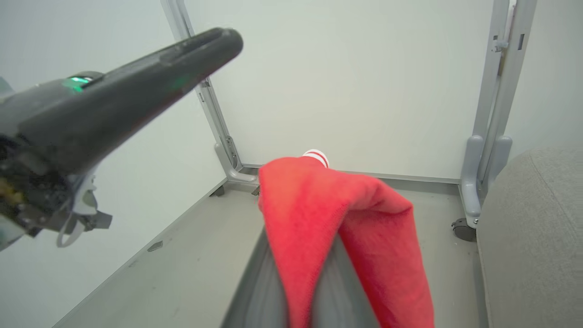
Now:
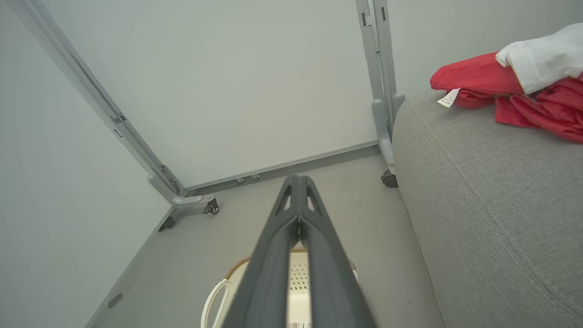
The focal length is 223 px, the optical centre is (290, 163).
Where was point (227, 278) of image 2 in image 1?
hidden
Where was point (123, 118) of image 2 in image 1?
[208, 84]
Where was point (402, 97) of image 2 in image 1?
[509, 142]
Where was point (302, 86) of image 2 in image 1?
[393, 98]
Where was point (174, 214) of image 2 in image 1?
[226, 185]
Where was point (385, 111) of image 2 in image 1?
[480, 151]
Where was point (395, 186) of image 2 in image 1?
[469, 240]
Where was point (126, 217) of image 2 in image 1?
[187, 176]
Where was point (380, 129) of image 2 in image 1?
[469, 169]
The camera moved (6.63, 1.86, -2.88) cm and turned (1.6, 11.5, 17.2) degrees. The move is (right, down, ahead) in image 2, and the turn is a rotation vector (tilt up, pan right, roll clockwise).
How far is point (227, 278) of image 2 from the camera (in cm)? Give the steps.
In image 1: hidden, so can't triangulate
Depth by eye ≈ 49.6 cm
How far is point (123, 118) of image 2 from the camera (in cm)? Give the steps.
In image 1: (208, 84)
Lens distortion: small
With the camera's turn undone = (208, 84) rotated by (-1.6, -11.5, -17.2) degrees = (132, 120)
Parallax in x = 132 - 123 = 9 px, too small to triangulate
Depth by eye ≈ 90.4 cm
